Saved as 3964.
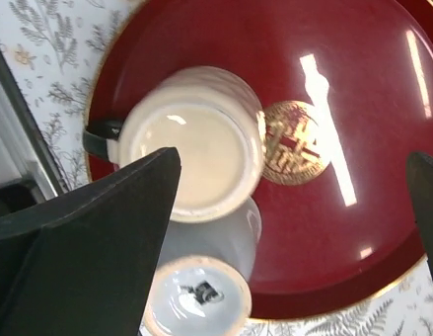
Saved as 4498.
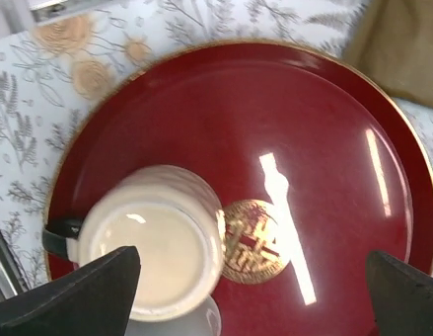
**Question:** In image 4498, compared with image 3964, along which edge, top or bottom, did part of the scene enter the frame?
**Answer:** Top

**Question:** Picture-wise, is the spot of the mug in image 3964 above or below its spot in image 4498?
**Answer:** Above

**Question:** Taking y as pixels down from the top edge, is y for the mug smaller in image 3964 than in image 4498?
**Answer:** Yes

